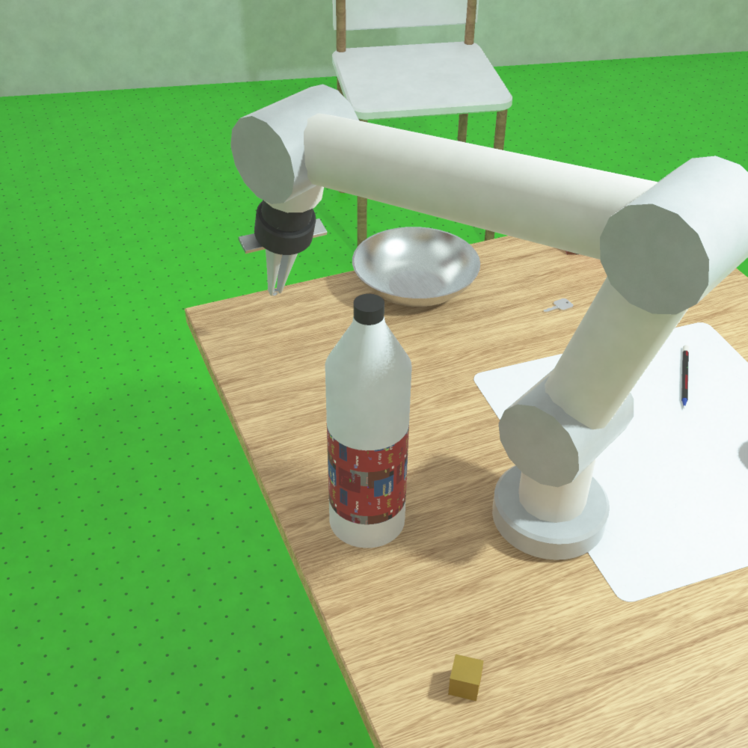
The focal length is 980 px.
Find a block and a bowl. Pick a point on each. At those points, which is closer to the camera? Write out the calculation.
Block: pixel (465, 677), depth ~ 95.2 cm
Bowl: pixel (416, 265), depth ~ 153.5 cm
Compare the depths: 95.2 < 153.5
Closer to the camera: block
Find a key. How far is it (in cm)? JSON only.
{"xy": [560, 305], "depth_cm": 146.2}
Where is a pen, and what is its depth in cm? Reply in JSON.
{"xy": [685, 375], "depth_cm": 133.2}
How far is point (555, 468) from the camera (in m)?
1.012
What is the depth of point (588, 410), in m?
0.968
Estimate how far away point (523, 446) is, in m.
1.029
